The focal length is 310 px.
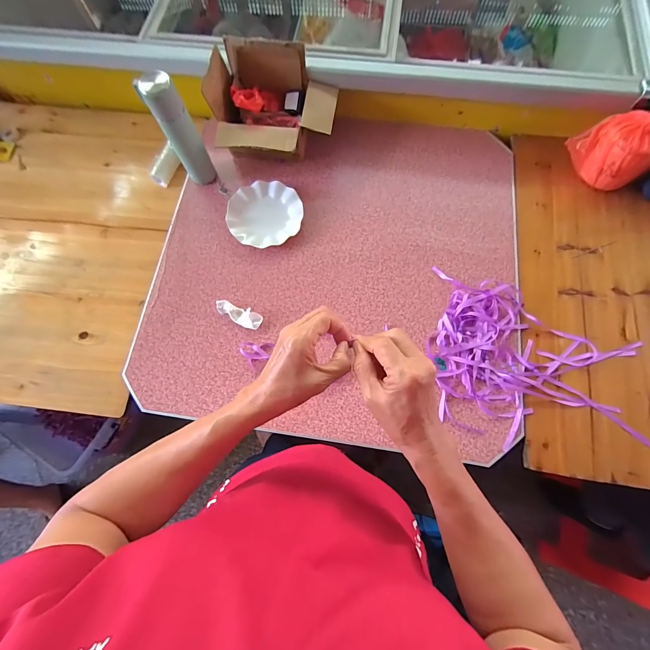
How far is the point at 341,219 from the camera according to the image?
76.2 centimetres

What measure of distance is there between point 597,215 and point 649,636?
4.525 feet

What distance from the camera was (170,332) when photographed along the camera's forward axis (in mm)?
699

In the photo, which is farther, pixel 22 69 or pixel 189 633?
pixel 22 69

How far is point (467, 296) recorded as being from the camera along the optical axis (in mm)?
670

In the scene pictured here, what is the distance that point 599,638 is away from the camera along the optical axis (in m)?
1.057

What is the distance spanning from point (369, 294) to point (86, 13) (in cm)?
196.1

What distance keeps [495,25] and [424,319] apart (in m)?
1.118

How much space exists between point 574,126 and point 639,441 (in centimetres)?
71.6

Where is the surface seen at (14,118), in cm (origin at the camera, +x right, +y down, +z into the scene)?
(-86.9, -57.6, 86.8)

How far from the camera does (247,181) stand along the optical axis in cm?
80.0

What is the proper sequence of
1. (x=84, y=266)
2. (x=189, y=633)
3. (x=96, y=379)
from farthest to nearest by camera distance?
(x=84, y=266) → (x=96, y=379) → (x=189, y=633)

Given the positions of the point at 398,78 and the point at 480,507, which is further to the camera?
the point at 398,78

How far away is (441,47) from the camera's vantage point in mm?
1115

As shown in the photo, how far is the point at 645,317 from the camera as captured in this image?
683mm

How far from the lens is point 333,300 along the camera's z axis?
709 millimetres

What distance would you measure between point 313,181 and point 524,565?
0.808 m

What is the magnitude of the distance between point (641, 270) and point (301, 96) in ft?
2.941

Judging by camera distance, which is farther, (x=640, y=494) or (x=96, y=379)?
(x=640, y=494)

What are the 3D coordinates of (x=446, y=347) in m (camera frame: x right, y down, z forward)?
(0.260, 0.048, 0.666)

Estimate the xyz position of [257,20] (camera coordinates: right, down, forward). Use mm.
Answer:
(-243, -1099, 1120)

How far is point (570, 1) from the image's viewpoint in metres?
0.979

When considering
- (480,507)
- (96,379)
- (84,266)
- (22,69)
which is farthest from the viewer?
(22,69)
